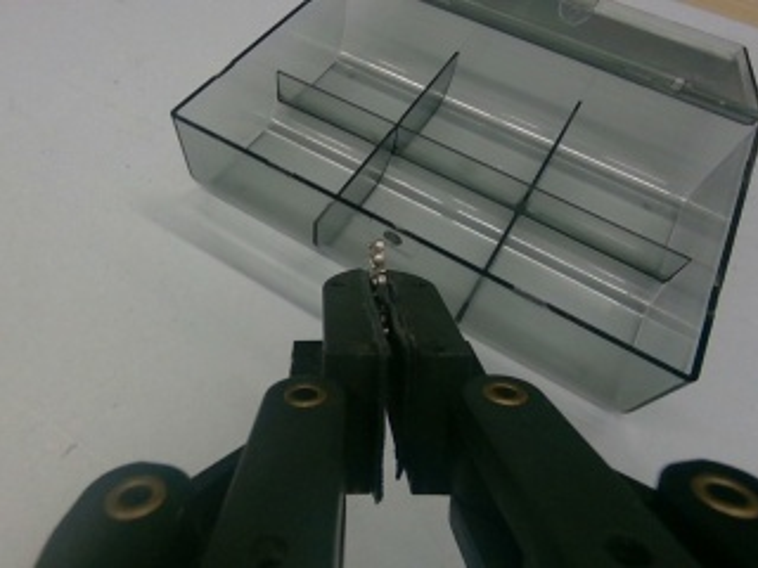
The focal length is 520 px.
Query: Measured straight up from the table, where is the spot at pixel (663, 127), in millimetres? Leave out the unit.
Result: 27
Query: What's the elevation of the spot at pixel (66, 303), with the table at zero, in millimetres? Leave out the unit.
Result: 0
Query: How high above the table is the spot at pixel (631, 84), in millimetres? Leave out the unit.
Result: 41
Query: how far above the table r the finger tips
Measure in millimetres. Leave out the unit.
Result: 71
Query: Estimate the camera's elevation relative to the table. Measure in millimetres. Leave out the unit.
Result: 171
